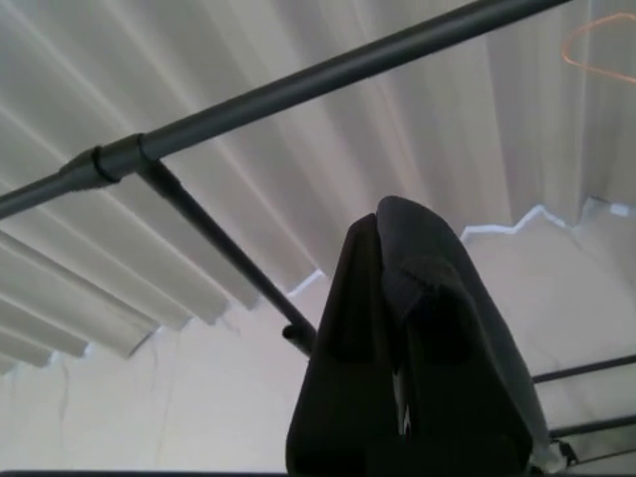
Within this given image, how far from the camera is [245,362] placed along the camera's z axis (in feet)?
5.088

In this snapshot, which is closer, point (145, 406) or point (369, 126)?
point (369, 126)

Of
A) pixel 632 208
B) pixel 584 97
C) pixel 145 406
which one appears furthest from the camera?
pixel 145 406

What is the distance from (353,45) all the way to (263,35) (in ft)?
0.626

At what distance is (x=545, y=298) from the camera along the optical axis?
4.140 feet

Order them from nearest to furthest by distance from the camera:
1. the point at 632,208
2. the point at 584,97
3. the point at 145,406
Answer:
the point at 584,97
the point at 632,208
the point at 145,406

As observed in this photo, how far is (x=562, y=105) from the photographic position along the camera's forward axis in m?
1.042

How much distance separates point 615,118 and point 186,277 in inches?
54.93

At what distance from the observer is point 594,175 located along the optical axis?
124.7cm

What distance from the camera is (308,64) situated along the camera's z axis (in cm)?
95.3

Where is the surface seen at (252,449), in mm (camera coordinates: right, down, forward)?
(-204, 669, 1367)

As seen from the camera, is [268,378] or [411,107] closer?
[411,107]

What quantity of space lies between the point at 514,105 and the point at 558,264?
55.1 cm

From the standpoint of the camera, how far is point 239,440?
1.405m

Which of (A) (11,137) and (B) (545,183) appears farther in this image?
(B) (545,183)

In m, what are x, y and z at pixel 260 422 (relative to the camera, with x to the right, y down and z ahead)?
(-0.184, 0.599, 1.411)

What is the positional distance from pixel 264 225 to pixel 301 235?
121 millimetres

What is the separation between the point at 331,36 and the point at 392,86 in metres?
0.186

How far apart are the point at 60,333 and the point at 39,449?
1.453 ft

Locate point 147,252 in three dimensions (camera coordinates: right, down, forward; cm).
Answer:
(-53.7, 4.6, 140.4)

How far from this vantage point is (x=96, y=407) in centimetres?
171.0

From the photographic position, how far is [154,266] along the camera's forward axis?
1.453 metres

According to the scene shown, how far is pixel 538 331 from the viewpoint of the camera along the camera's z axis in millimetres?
1218
